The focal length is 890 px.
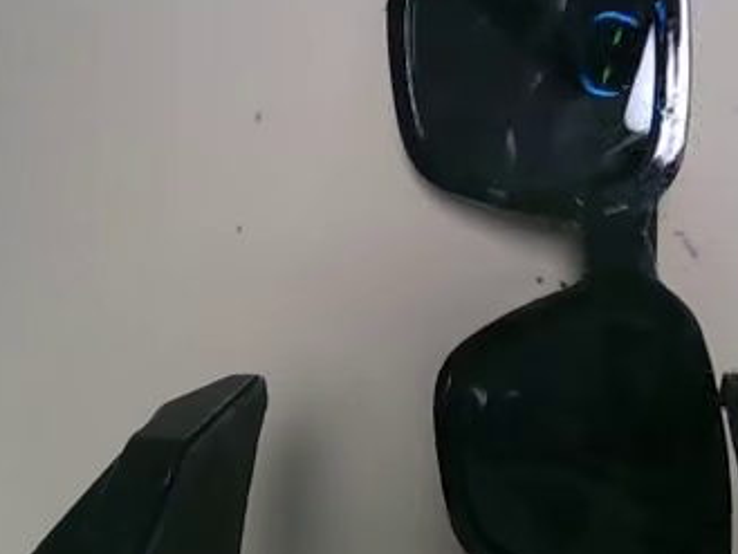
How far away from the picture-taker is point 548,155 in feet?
0.508

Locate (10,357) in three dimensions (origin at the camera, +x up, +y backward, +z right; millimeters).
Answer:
(-14, -160, -64)

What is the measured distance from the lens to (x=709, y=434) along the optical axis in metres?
0.148

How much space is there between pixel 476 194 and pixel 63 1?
0.079m

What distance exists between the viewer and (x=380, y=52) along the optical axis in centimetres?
16.3

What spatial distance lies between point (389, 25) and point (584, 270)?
56 mm

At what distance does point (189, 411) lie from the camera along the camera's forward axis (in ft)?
0.353

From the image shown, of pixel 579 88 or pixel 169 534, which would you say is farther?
pixel 579 88

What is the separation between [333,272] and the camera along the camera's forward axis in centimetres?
16.4

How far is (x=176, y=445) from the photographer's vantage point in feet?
0.318

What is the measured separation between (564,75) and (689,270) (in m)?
0.046

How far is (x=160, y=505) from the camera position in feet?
0.289

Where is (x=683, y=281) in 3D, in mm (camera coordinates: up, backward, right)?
(-1, -169, 61)

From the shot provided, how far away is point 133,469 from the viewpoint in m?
0.093

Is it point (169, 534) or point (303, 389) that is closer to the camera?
point (169, 534)

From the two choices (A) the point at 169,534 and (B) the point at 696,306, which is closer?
(A) the point at 169,534

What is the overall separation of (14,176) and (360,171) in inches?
2.38

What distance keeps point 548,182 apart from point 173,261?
0.068 metres

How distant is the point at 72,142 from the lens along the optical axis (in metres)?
0.159

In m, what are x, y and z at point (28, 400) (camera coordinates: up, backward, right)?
(-0.022, -0.161, -0.061)

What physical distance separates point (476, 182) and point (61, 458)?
0.296 ft
